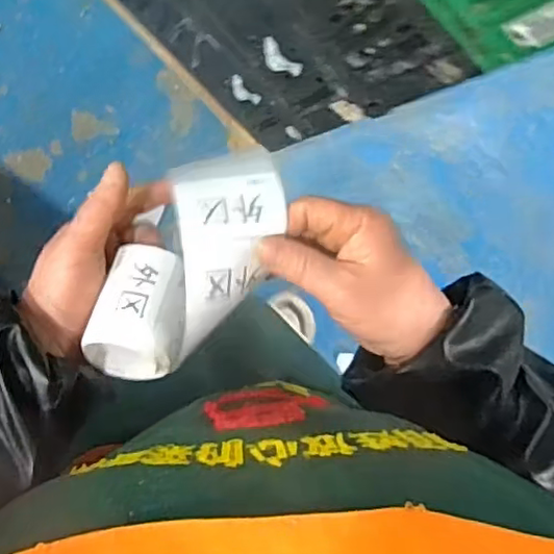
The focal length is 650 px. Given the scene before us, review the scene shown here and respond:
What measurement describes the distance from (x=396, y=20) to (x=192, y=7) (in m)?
0.380

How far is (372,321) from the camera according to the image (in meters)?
0.367

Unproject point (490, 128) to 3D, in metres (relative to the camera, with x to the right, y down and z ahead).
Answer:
(0.415, -0.299, 1.374)

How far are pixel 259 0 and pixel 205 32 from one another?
0.212 meters

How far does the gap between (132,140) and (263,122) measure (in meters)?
0.288

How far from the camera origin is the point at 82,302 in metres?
0.366

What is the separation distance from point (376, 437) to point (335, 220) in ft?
0.420

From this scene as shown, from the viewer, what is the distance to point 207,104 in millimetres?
1097

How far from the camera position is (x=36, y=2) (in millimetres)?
1091

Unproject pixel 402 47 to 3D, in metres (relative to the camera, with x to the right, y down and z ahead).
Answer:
(0.105, -0.202, 0.588)

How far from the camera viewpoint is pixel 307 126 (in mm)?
924

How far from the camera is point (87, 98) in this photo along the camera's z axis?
117.4cm

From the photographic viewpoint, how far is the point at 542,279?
4.814ft

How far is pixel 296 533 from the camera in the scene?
240 mm

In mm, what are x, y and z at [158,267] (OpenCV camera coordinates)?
(-71, -6, 377)

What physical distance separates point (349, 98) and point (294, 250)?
1.301 feet

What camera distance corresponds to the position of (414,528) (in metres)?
0.239
